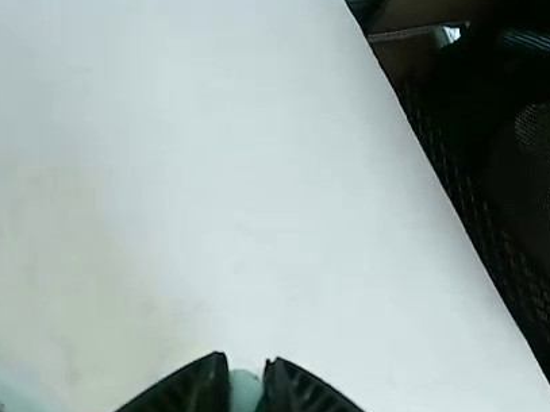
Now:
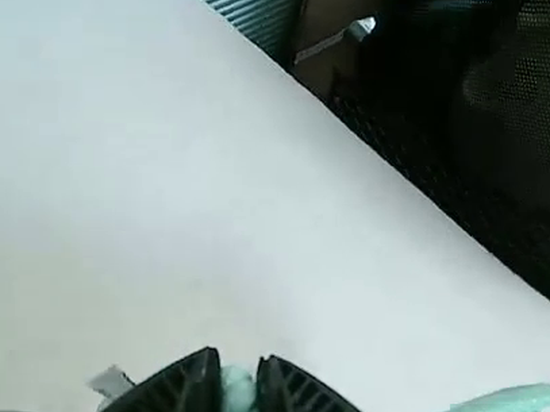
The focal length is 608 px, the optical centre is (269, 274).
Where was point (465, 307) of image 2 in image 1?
[444, 349]
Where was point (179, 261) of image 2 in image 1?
[229, 218]
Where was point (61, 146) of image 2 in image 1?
[164, 80]
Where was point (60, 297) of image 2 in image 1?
[122, 210]
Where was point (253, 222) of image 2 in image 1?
[299, 210]
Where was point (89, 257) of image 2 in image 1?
[157, 185]
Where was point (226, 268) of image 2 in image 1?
[265, 240]
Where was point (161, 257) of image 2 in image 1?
[216, 209]
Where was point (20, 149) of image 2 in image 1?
[130, 68]
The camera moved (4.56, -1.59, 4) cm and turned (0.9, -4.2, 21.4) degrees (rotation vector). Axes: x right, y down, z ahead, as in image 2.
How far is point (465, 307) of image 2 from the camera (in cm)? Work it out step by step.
In image 1: (444, 349)
Lens distortion: small
With the camera's turn undone = (444, 349) rotated by (-0.9, 4.2, -21.4) degrees = (510, 281)
Parallax in x = 510 − 465 = 45 px
Pixels from centre = 510 − 269 = 241 px
Depth = (focal length × move right − pixels from centre × move ahead) / parallax = (608 × 4.56 − 241 × 4) / 45 = (2772.48 − 964) / 45 = 1808.48 / 45 = 40.2 cm
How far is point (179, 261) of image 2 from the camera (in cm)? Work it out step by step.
In image 1: (229, 218)
Lens distortion: small
With the camera's turn undone = (229, 218) rotated by (-0.9, 4.2, -21.4) degrees = (257, 238)
Parallax in x = 257 − 179 = 78 px
Pixels from centre = 257 − 269 = -12 px
Depth = (focal length × move right − pixels from centre × move ahead) / parallax = (608 × 4.56 − (-12) × 4) / 78 = (2772.48 − (-48)) / 78 = 2820.48 / 78 = 36.2 cm
